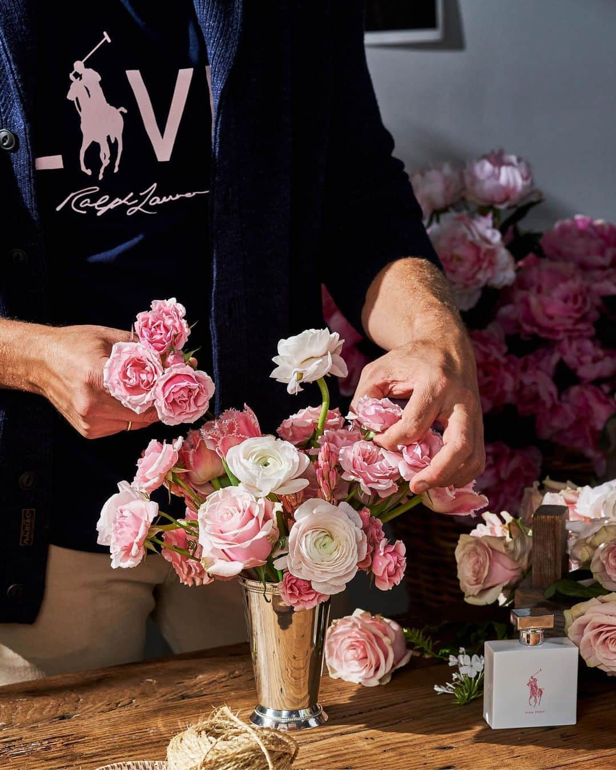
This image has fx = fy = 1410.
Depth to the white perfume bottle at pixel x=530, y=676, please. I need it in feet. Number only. 4.0
